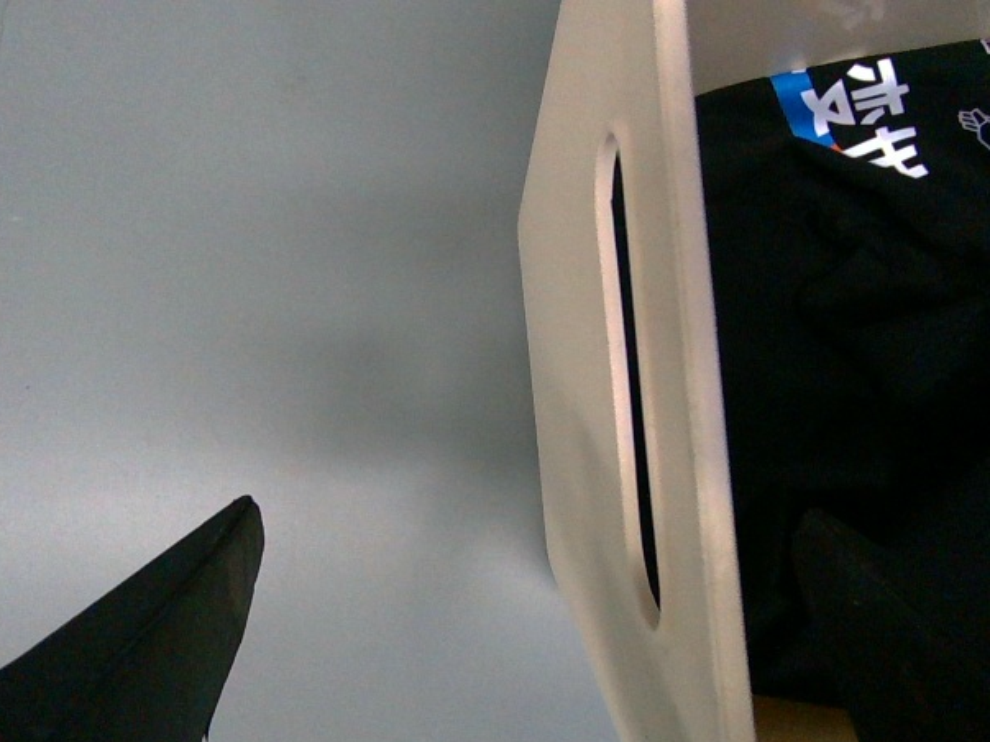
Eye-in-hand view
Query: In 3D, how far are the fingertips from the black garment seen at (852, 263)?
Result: Close to 0.203 m.
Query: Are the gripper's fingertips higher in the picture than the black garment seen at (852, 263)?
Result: No.
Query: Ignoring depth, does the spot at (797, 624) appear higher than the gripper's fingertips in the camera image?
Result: No.
